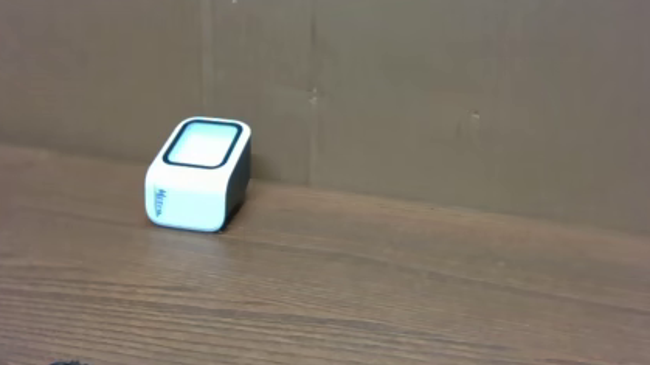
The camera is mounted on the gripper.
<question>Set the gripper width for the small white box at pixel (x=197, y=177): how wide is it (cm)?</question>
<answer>10.8</answer>
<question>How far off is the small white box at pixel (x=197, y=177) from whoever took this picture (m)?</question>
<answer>0.517</answer>
